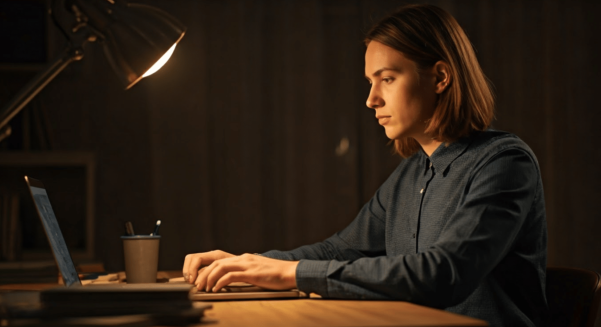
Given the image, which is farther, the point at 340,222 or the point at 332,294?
the point at 340,222

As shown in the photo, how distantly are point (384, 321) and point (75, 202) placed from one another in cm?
234

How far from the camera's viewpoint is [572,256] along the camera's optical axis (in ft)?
11.1

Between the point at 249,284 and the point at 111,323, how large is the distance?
468 mm

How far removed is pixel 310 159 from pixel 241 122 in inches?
16.9

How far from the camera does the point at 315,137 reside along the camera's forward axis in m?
3.28

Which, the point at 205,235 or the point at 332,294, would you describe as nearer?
the point at 332,294

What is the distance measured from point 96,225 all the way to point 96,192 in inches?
7.2

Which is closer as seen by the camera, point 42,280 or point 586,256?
point 42,280

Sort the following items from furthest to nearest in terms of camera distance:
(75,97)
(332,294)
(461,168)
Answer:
(75,97) → (461,168) → (332,294)

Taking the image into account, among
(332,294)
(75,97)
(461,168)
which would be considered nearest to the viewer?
(332,294)

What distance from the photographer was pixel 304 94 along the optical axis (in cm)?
328

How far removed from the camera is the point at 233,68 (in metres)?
3.25

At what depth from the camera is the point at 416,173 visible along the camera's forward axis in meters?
1.59

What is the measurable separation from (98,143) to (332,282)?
2.45m

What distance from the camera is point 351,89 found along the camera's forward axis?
10.9 ft

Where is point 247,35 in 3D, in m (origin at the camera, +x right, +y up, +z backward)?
(-0.29, 0.71, -3.27)

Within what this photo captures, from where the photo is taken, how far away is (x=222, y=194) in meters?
3.24

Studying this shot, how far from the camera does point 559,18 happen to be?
3.45m

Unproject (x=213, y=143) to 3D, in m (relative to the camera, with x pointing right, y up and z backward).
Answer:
(-0.47, 0.11, -3.24)

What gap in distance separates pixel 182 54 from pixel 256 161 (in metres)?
0.71

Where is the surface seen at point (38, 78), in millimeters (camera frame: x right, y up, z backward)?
(-456, 148, -1032)

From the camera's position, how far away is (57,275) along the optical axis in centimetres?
148
